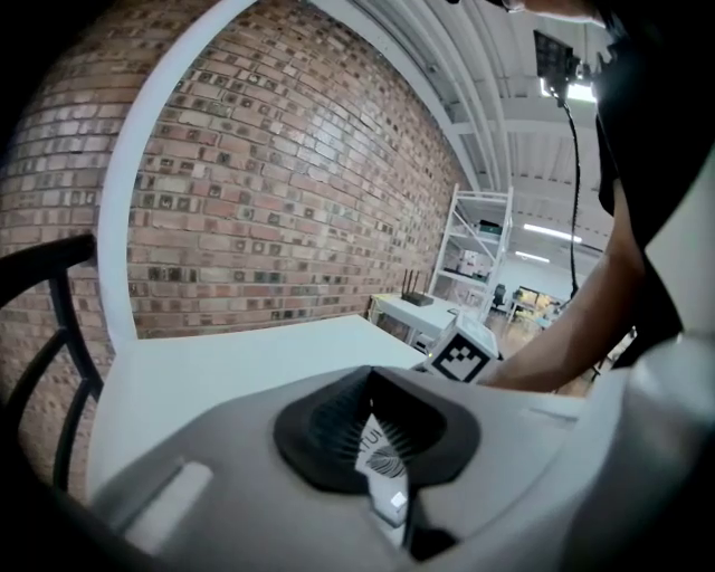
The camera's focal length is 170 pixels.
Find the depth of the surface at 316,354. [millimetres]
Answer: Close to 419mm.
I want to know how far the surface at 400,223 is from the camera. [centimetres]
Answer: About 116.1cm.
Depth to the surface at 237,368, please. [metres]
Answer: 0.289m from the camera.
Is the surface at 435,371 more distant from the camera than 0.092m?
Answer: yes
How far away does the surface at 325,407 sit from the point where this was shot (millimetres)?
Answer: The depth is 62mm.
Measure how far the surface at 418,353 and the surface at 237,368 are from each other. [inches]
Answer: Best guess: 20.6in.
